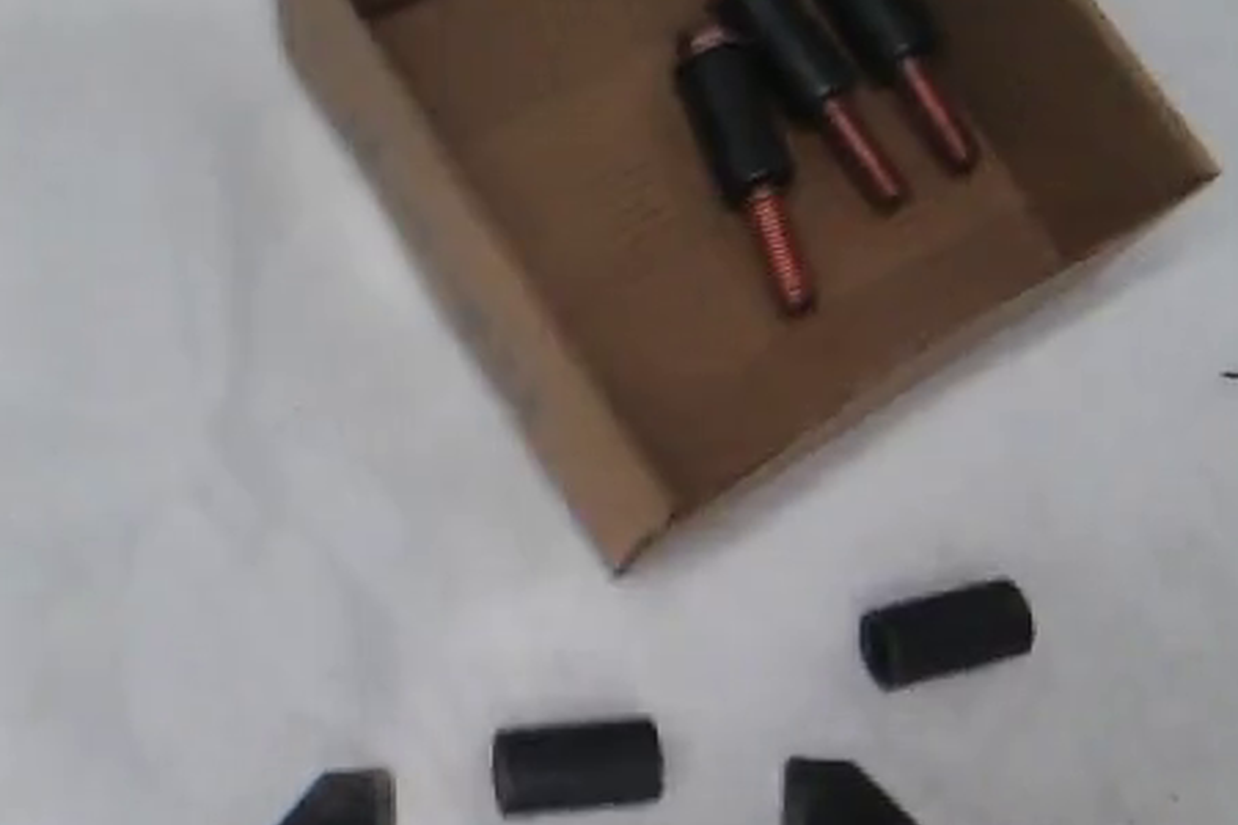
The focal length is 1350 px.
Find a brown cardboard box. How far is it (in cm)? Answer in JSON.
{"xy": [474, 229], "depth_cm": 24.3}
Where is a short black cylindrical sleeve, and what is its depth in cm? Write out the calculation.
Location: (576, 768)
Opposite edges: (492, 774), (662, 757)
Apparent span = √((662 − 492)² + (774 − 757)²) = 171 px
Physical span ≈ 3.4 cm
Distance = focal length × physical span / apparent span = 1350 × 3.4 / 171 = 26.8 cm
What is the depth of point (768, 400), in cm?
29.9
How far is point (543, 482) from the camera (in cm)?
28.7
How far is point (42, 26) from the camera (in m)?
0.288
